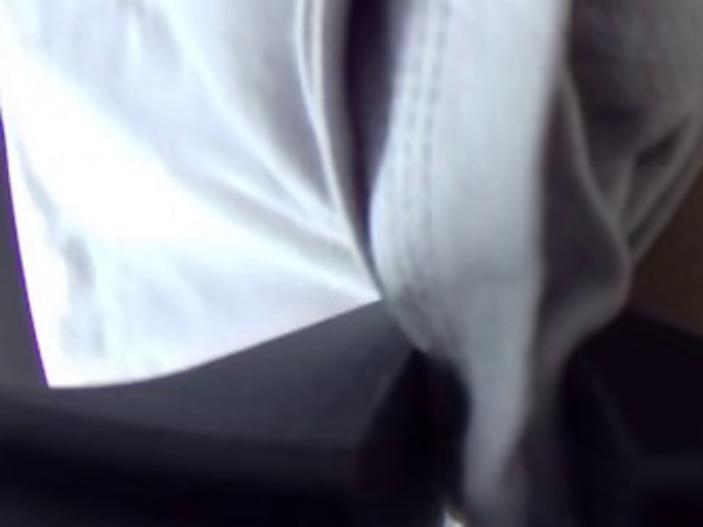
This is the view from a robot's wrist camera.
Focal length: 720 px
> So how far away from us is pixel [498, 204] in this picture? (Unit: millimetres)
about 76 mm
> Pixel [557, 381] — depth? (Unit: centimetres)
about 7.6 cm
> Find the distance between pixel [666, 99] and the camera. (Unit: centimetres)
about 7.8 cm
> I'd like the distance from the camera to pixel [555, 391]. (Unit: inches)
about 3.0 in
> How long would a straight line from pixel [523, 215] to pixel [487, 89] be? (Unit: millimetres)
about 14 mm
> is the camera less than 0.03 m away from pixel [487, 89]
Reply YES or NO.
NO
